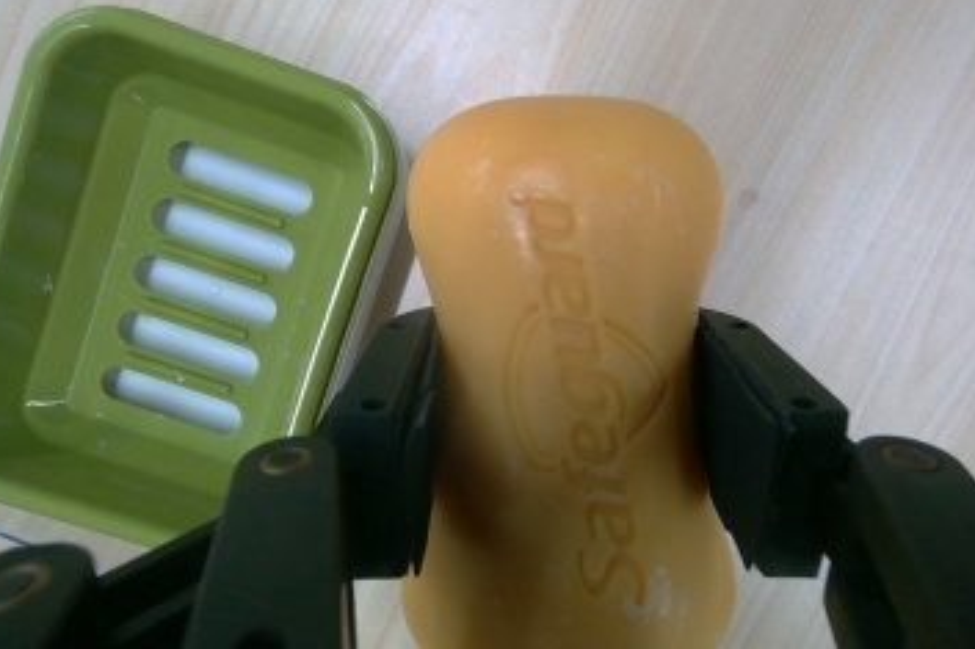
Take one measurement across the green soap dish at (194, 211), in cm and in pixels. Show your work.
Real size ≈ 12.8 cm
Edge pixels: (85, 523), (243, 52)
Apparent size = √((243 - 85)² + (523 - 52)²) = 497 px
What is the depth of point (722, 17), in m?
0.18
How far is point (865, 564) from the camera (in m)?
0.07
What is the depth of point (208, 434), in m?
0.18
